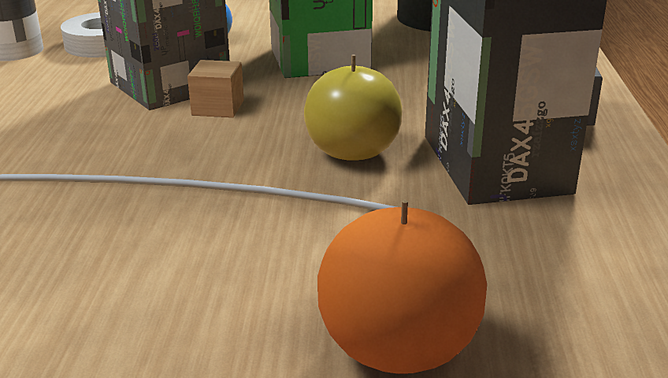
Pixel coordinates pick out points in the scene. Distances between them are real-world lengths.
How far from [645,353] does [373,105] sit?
0.690 feet

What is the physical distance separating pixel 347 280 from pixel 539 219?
0.581ft

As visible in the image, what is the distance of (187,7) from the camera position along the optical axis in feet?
1.887

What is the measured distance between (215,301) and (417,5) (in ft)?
1.402

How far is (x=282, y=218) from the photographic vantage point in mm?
459

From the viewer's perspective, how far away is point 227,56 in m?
0.612

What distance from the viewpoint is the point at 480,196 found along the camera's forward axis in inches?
18.44

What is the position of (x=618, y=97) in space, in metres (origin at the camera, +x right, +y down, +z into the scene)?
(0.212, -0.068, 0.606)

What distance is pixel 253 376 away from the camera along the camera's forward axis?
1.141 ft

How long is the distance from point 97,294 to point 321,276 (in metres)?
0.127

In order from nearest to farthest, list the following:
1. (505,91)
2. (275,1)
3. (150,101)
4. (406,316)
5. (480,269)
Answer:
(406,316) < (480,269) < (505,91) < (150,101) < (275,1)

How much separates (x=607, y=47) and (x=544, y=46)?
244.9cm

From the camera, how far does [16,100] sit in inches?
23.94

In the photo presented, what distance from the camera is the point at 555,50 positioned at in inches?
16.98

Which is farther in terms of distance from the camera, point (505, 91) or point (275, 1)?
point (275, 1)

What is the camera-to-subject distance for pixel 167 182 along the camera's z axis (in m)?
0.490

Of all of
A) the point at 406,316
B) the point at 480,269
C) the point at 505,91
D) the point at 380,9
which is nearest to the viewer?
the point at 406,316

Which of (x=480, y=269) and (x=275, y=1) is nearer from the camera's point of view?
(x=480, y=269)

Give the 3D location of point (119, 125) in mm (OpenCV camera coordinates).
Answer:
(-150, -44, 568)

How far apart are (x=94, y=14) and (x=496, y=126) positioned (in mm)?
431

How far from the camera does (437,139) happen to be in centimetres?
51.8

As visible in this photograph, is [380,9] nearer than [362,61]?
No

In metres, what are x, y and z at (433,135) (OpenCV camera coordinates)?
(0.065, -0.034, 0.526)
